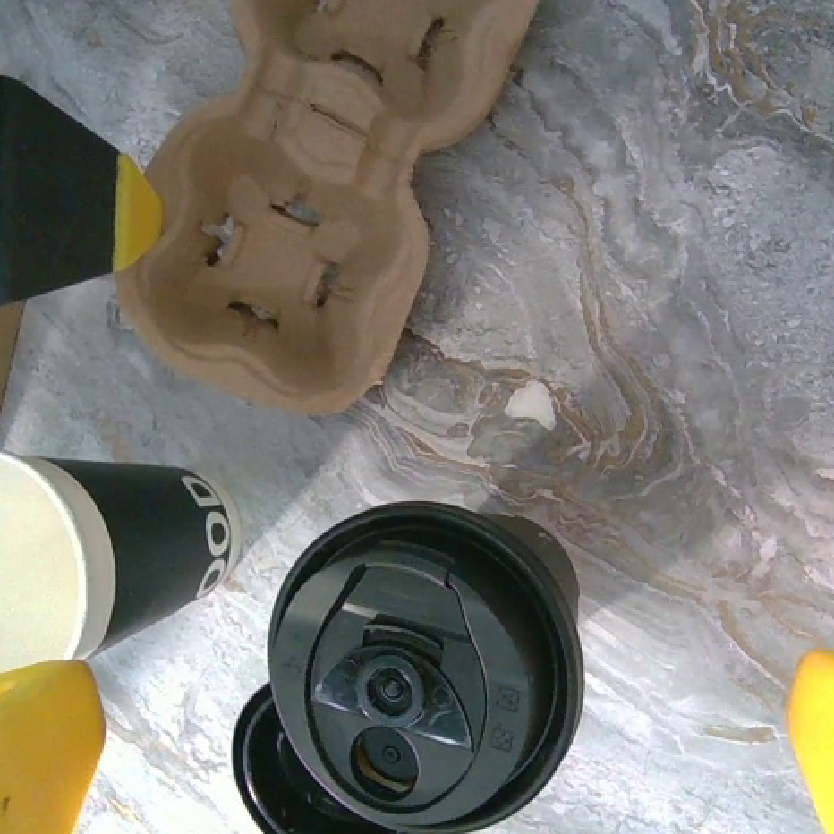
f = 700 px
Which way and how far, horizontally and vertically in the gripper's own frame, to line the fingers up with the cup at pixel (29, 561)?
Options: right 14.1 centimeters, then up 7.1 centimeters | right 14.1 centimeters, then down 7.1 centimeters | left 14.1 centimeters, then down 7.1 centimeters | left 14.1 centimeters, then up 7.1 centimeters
left 14.1 centimeters, then down 7.1 centimeters
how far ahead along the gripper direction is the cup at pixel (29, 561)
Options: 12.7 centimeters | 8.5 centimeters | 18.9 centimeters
12.7 centimeters
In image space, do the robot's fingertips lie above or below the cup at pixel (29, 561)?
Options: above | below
below
